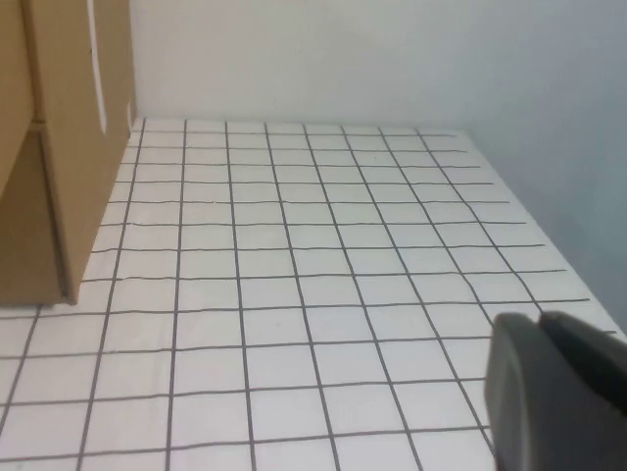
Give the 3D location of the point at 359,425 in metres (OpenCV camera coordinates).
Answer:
(0.033, 0.115, 0.372)

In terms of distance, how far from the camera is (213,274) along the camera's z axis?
487 millimetres

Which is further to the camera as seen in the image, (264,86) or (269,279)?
(264,86)

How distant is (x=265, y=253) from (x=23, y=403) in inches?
8.84

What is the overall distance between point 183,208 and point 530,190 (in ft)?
1.716

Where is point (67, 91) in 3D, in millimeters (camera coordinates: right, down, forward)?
(-160, -101, 399)

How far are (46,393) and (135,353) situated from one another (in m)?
0.060

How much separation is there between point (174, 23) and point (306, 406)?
1.565 ft

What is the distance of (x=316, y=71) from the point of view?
72.2cm

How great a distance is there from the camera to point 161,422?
0.361 m

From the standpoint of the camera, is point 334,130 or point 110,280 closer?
point 110,280

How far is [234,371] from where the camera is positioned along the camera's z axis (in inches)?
15.76

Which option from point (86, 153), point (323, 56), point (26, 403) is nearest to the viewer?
point (26, 403)

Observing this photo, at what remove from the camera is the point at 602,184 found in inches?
33.89

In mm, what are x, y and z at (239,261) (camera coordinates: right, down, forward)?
(-57, 17, 504)

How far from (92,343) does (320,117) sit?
44.8 cm

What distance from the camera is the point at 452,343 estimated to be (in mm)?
444

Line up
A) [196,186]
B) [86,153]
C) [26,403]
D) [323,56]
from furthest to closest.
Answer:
[323,56] → [196,186] → [86,153] → [26,403]

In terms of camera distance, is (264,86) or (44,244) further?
(264,86)

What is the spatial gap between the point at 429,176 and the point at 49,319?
42.8cm

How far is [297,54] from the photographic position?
0.707 metres

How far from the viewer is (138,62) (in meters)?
0.688

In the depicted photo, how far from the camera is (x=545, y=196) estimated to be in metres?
0.863
